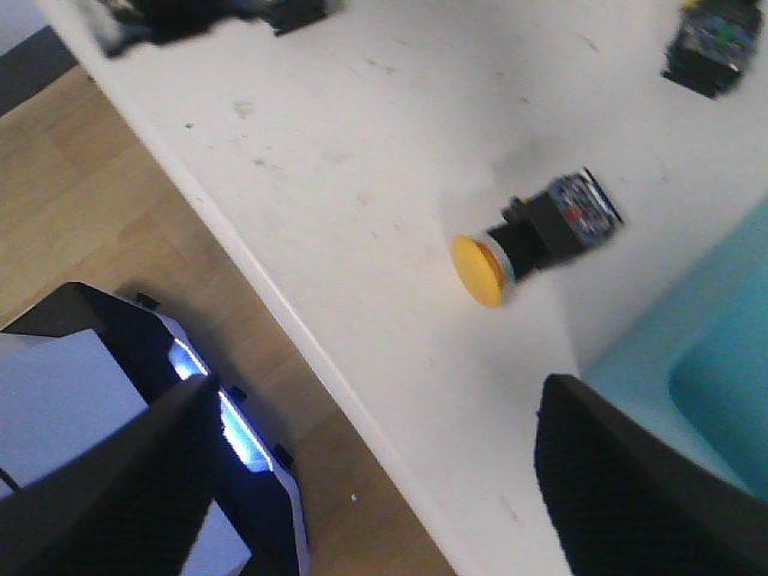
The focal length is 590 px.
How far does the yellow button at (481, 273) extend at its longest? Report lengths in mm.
40mm
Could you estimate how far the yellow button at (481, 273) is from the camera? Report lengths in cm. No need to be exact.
29cm
